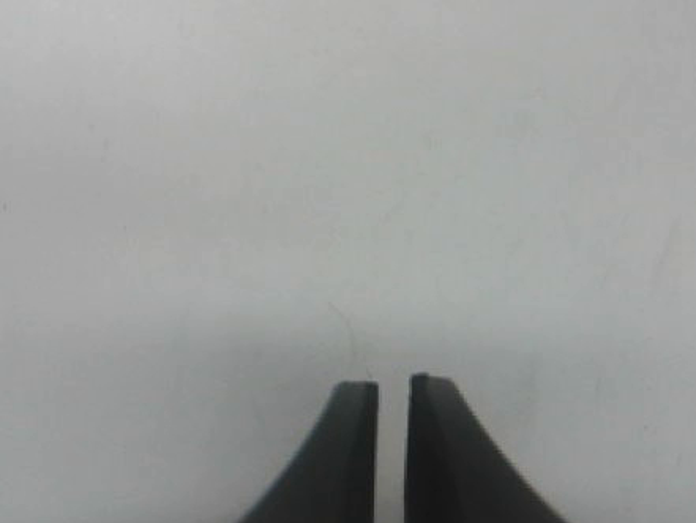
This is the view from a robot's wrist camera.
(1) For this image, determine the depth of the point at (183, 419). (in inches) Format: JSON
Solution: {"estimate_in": 9.2}
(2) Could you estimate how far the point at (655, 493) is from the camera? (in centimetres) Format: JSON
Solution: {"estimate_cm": 27.2}
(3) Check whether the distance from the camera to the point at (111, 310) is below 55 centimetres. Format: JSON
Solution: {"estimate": true}
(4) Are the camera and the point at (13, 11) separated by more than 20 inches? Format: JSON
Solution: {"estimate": false}
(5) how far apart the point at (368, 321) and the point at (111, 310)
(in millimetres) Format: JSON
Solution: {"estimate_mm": 74}
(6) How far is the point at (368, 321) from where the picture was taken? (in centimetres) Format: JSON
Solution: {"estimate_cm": 24.1}
